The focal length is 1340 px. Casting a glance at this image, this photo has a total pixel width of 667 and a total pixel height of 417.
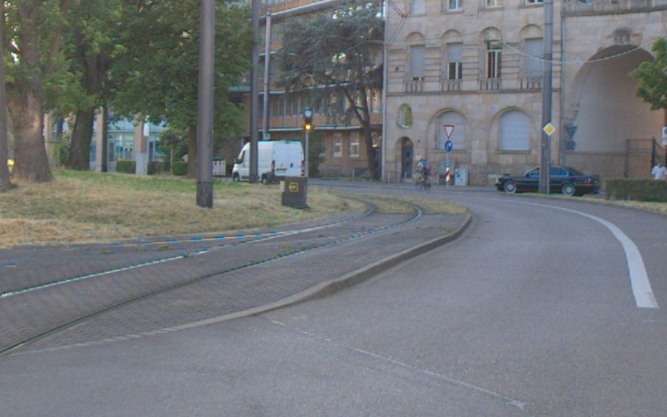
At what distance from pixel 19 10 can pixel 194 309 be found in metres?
22.0

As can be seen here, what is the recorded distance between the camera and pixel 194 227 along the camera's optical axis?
2737 centimetres

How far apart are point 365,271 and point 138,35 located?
40.4 metres

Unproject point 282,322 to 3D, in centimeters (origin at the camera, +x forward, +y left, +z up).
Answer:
(1326, 50, -106)

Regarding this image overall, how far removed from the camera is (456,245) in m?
27.0

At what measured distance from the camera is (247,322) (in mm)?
13025

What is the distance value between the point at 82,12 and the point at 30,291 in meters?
22.0

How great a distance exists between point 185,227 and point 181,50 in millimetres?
31107

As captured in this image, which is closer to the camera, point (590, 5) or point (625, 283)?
point (625, 283)

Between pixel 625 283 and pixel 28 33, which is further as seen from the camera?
pixel 28 33

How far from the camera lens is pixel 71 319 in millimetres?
13088

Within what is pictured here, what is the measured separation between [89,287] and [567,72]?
209 ft

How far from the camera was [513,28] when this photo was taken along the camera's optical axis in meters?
79.6

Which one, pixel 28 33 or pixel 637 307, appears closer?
pixel 637 307

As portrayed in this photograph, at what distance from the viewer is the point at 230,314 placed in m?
13.6

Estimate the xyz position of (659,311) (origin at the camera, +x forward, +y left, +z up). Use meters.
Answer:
(15.67, -3.77, -1.13)

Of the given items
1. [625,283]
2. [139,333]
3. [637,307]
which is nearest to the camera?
[139,333]

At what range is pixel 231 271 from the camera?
1892 centimetres

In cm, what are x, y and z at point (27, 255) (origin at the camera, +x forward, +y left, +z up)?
(2109, 483, -71)

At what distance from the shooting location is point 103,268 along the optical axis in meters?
18.9

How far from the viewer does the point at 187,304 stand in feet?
47.8

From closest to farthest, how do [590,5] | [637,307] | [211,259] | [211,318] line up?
1. [211,318]
2. [637,307]
3. [211,259]
4. [590,5]

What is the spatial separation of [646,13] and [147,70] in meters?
31.1
